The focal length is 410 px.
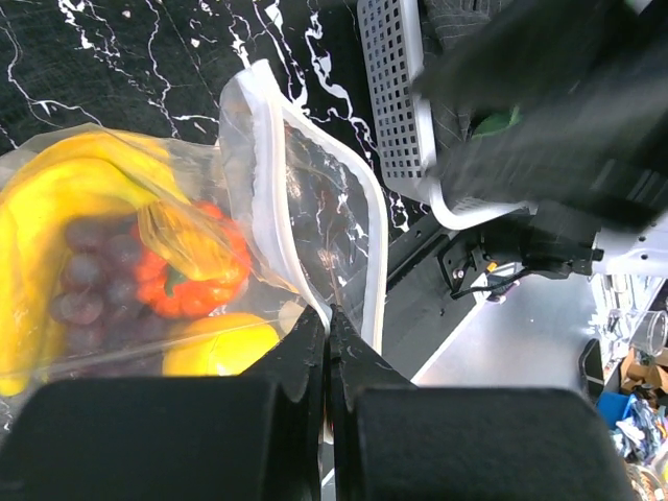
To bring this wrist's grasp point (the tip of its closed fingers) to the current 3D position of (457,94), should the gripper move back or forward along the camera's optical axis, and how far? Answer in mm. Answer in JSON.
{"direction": "forward", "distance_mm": 31}

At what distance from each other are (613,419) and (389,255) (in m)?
3.417

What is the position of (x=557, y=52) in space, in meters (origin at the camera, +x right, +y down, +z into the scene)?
(0.092, -0.084, 0.167)

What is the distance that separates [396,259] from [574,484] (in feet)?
1.474

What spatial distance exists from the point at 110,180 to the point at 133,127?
0.083 m

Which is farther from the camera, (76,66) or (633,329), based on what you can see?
(633,329)

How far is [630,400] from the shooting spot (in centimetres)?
302.7

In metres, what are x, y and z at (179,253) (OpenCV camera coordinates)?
(-0.090, -0.001, 0.233)

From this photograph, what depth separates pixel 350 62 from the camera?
0.405 meters

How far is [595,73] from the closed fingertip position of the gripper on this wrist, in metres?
0.146

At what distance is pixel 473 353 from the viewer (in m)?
0.576

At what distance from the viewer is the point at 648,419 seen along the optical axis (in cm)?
307.2

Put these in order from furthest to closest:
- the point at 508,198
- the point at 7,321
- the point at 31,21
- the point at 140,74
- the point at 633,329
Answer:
1. the point at 633,329
2. the point at 140,74
3. the point at 31,21
4. the point at 7,321
5. the point at 508,198

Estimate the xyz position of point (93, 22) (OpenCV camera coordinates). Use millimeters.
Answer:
(-166, -159, 276)

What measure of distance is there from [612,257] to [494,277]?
0.184m

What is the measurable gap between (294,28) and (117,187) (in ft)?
0.753

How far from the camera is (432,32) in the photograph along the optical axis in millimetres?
303

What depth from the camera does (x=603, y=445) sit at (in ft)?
0.103

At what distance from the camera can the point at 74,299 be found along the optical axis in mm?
232

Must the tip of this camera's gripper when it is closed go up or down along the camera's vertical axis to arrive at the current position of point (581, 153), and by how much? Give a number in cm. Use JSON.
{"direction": "up", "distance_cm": 5.0}

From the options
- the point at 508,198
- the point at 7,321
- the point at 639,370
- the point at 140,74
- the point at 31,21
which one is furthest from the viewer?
the point at 639,370

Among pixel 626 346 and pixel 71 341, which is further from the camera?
pixel 626 346

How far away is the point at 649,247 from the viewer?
0.381m

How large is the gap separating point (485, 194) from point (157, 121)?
0.263 m

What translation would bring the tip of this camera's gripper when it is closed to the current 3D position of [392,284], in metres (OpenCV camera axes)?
(0.068, 0.016, 0.323)

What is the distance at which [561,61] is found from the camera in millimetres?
169

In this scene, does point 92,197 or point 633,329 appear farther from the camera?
point 633,329
